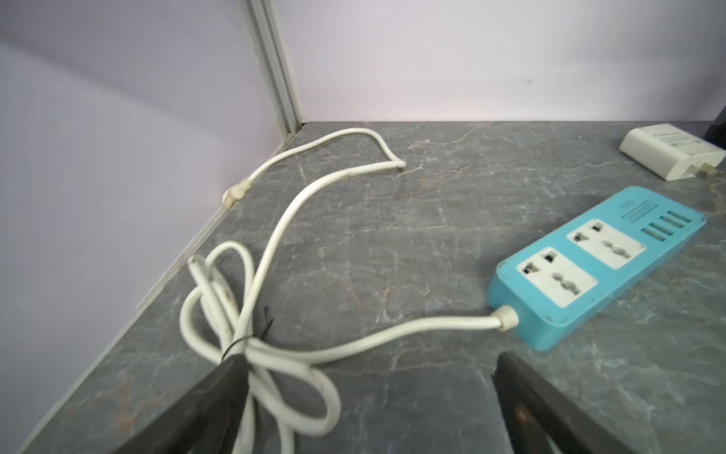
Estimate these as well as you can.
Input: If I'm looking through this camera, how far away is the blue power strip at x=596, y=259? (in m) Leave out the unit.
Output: 0.172
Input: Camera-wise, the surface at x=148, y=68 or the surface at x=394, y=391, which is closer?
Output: surface at x=394, y=391
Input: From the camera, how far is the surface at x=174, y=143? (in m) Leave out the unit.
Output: 0.304
